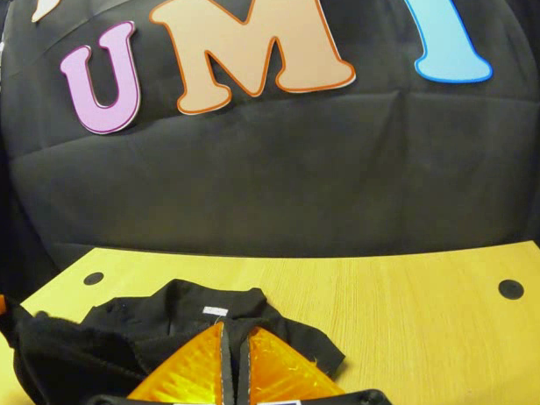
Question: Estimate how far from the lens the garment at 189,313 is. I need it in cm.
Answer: The camera is 43.3 cm from the garment at 189,313.

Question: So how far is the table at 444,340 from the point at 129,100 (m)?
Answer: ~0.806 m

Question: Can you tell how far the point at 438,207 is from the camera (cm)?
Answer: About 52.1 cm from the camera.

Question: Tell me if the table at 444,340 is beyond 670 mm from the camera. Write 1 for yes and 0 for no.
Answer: 0

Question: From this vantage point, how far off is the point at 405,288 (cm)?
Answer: Close to 43.3 cm.

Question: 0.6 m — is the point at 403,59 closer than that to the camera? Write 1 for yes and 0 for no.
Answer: 1

